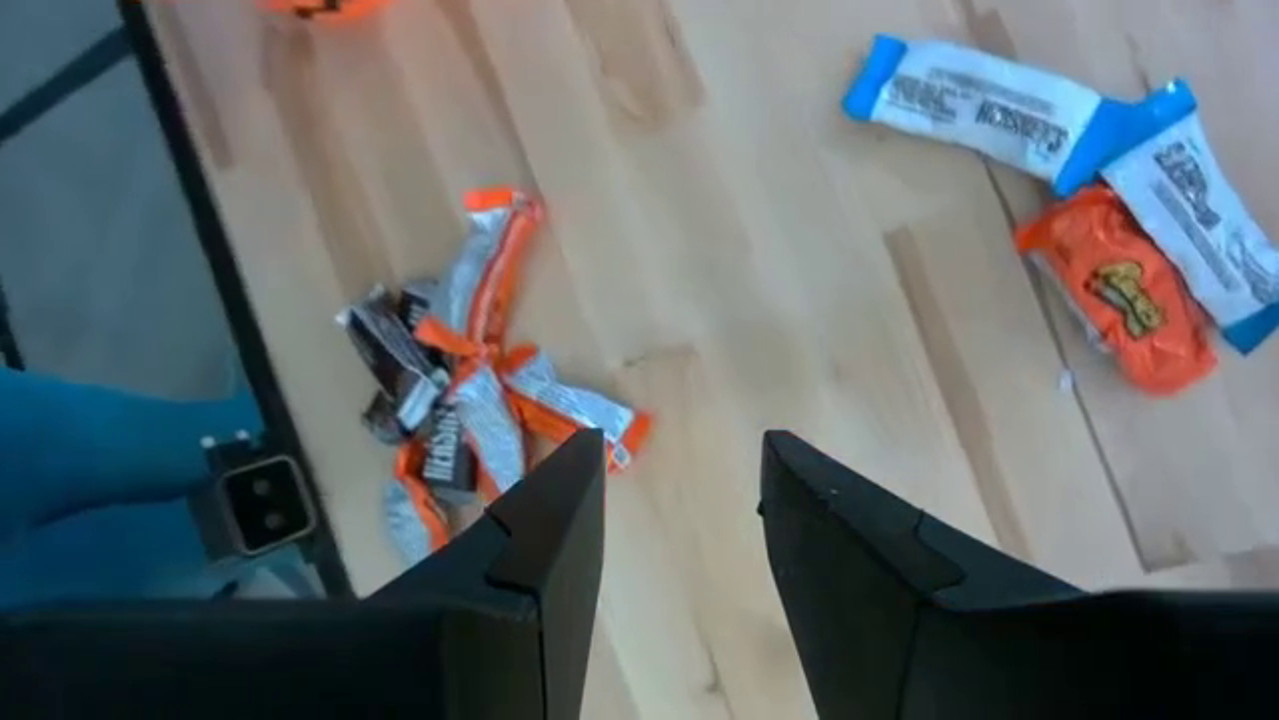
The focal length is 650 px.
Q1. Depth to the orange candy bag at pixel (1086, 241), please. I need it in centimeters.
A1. 22.5

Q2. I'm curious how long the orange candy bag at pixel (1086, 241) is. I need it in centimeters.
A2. 7.7

